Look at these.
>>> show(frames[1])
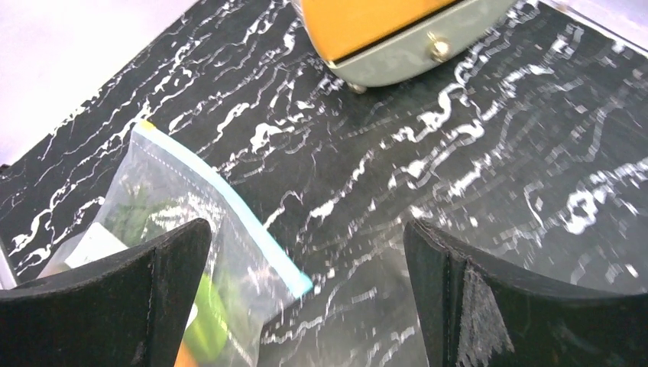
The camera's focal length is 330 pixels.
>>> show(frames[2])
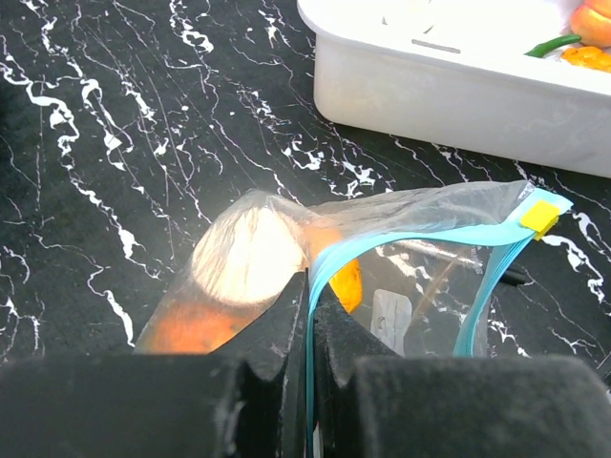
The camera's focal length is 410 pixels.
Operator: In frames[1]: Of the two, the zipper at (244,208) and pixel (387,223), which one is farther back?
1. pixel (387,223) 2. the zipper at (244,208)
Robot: 1
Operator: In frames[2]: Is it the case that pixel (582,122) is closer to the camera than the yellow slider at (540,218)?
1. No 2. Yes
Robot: 1
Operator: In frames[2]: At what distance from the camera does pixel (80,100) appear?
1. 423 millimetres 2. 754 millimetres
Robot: 1
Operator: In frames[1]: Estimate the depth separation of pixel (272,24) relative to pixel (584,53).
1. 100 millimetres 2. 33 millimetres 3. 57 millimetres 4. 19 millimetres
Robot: 1
